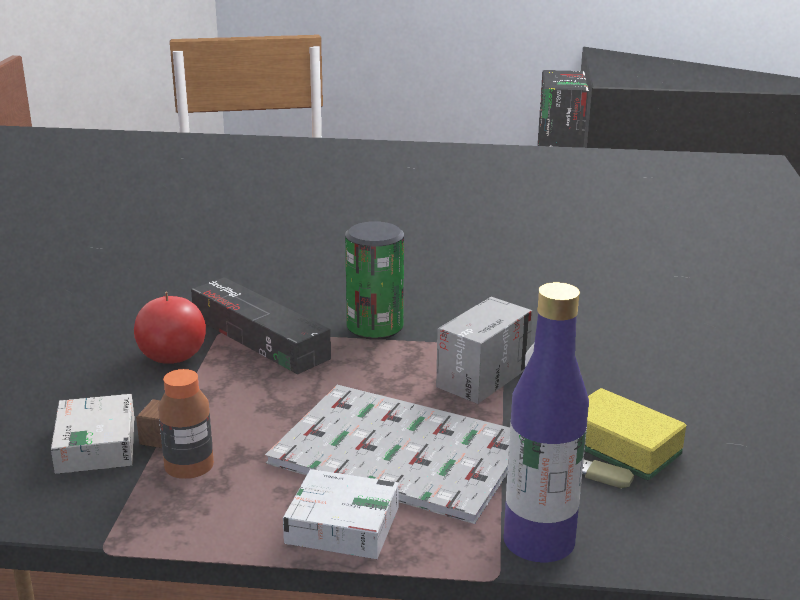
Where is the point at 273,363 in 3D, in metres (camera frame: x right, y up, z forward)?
(-0.139, -0.070, 1.153)

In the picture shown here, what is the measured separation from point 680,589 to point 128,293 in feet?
2.543

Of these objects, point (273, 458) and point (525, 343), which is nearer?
point (273, 458)

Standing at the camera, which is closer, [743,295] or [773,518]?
[773,518]

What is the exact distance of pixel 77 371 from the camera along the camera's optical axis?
1.136 metres

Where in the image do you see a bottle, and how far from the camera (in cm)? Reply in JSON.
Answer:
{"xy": [185, 426], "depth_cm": 93.5}

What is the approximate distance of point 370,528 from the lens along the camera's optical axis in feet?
2.796

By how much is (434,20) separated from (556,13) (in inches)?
19.46

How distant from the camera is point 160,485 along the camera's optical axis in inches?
37.38

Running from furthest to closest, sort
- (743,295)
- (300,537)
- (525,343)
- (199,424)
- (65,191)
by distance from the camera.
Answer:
(65,191) → (743,295) → (525,343) → (199,424) → (300,537)

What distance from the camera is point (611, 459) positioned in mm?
983

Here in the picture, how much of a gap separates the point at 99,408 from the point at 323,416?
0.216 m

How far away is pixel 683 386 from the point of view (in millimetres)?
1116

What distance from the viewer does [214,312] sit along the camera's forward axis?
121.2cm

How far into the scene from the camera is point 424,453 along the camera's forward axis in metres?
0.981

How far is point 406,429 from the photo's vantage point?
40.05 inches

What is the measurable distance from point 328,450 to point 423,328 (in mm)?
286

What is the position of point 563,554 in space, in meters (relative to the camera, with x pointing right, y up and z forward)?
(0.134, -0.208, 0.862)
